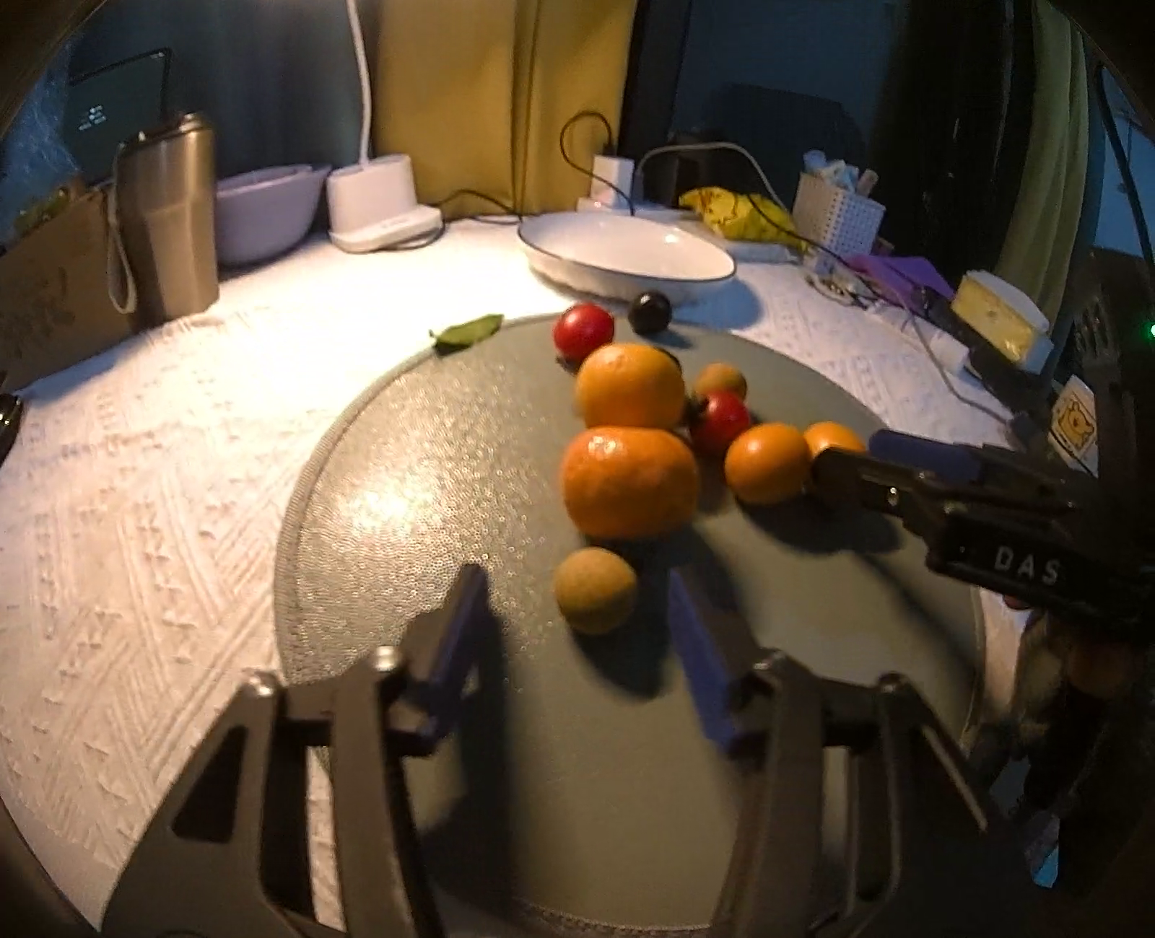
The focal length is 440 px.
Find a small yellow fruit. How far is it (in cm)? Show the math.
Location: (595, 584)
Opposite edges: (554, 591), (637, 591)
Span in the image = 637 - 554 = 83 px
Real span ≈ 2.3 cm
Distance = focal length * real span / span in the image = 440 * 2.3 / 83 = 12.2 cm
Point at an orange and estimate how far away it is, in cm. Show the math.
Location: (627, 480)
Opposite edges: (561, 483), (698, 483)
Span in the image = 698 - 561 = 137 px
Real span ≈ 4.1 cm
Distance = focal length * real span / span in the image = 440 * 4.1 / 137 = 13.2 cm
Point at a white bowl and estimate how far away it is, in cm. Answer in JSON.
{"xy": [607, 255], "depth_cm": 35.3}
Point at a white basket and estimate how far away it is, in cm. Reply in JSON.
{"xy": [831, 216], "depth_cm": 42.4}
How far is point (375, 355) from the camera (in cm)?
21.7
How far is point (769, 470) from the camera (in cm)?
15.0
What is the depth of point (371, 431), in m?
0.173
